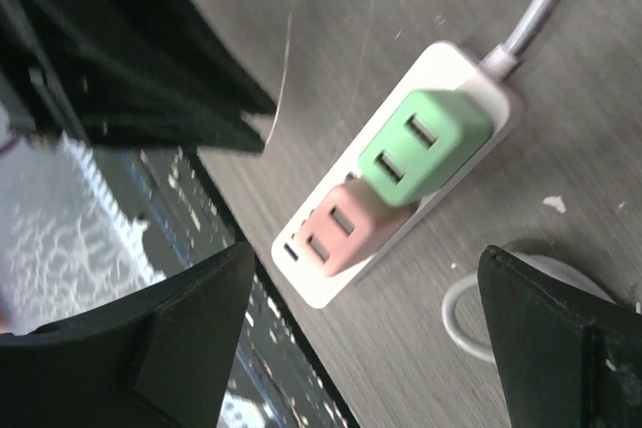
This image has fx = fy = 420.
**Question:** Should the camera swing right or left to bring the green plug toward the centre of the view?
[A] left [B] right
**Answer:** [B]

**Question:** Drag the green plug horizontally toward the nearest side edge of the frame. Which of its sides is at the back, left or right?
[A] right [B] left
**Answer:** [B]

